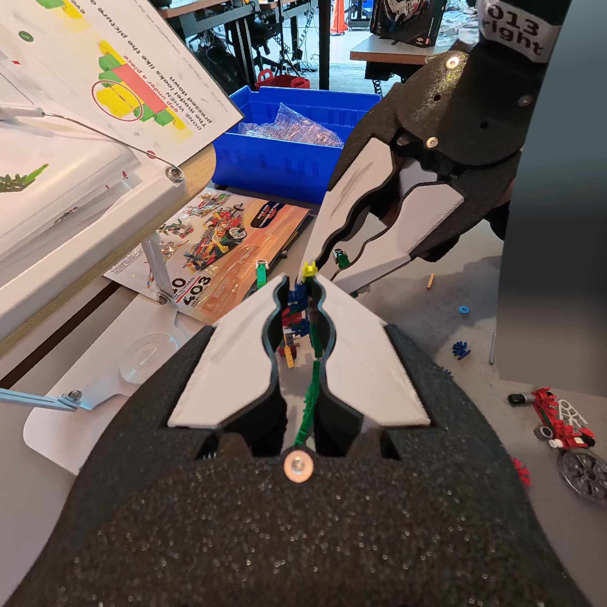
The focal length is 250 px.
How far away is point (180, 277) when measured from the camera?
358 mm

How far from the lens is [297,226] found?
0.39 metres

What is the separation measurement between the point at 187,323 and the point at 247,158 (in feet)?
0.95

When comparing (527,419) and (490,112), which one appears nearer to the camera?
(490,112)

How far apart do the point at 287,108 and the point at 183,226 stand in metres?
0.30

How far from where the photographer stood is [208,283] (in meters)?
0.34

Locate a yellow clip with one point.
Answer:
(309, 270)

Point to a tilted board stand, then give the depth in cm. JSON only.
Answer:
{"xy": [82, 203], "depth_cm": 15.1}

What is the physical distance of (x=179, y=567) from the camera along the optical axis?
39mm

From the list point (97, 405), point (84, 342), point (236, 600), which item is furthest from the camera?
point (84, 342)

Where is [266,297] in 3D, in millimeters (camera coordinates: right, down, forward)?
(-16, -3, 111)

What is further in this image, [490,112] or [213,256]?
[213,256]

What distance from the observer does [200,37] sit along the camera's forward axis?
7.913 feet

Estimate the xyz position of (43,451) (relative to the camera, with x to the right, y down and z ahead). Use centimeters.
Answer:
(-24.6, 14.0, 24.1)

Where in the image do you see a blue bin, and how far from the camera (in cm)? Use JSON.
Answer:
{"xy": [289, 157], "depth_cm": 38.9}

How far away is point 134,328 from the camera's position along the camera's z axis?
31.3 cm

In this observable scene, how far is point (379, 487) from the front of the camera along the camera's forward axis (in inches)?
1.89

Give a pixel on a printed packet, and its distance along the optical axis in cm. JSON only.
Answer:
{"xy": [229, 249], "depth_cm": 37.7}

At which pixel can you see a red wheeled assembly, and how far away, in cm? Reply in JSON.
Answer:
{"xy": [565, 423], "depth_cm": 23.0}

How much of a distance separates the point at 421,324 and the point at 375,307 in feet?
0.18

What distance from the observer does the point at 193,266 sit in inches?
14.55

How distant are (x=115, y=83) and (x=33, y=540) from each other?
363 millimetres
